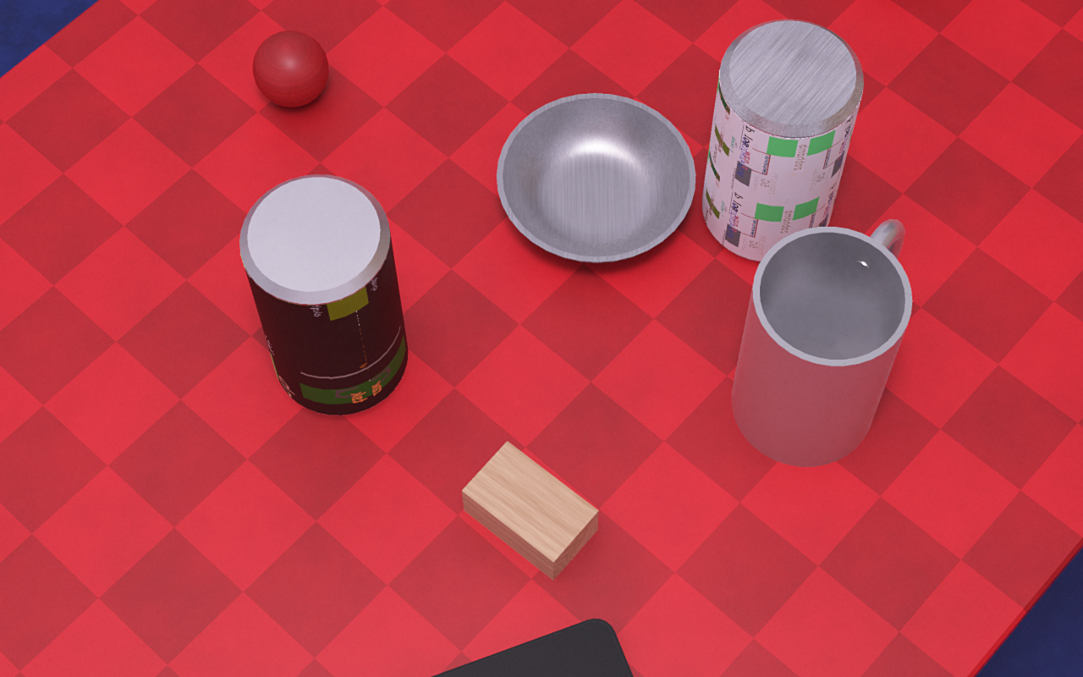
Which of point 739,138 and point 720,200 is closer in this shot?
point 739,138

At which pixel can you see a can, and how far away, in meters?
(327, 293), 0.794 meters

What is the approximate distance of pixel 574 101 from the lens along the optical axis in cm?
95.4

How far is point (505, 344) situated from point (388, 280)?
0.112m

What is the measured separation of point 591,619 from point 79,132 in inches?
15.03

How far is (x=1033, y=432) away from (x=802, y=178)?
0.170m

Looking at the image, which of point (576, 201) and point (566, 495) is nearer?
point (566, 495)

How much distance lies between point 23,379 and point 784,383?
37.5 cm

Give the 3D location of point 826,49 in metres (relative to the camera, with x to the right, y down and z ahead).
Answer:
(0.131, -0.133, 0.850)

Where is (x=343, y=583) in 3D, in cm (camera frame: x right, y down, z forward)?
(-9.2, 11.4, 86.1)

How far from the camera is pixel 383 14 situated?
101.2 cm

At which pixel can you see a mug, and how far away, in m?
(825, 318), 0.890 m

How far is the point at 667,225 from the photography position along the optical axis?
92.7 cm

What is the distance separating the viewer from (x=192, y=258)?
0.942 meters

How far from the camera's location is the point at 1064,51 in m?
0.998

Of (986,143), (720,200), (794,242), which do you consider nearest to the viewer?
(794,242)

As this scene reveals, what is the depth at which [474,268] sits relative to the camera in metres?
0.938

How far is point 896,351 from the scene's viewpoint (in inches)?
32.08

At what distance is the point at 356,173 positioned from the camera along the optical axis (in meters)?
0.965
